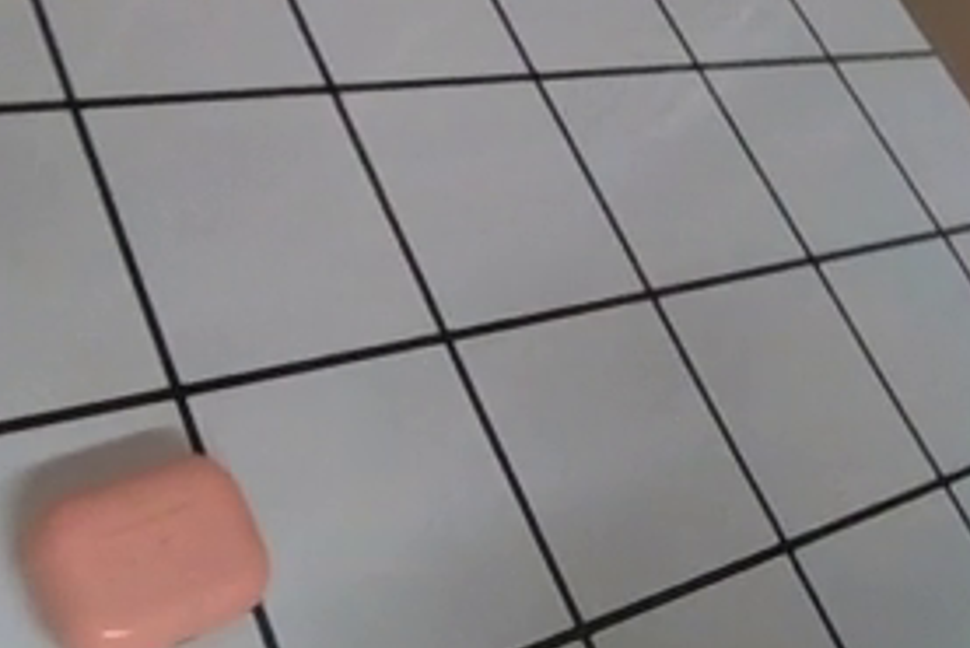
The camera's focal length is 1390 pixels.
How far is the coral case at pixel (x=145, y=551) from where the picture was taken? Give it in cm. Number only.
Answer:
34.1
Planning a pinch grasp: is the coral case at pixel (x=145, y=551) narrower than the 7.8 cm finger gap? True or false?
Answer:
True
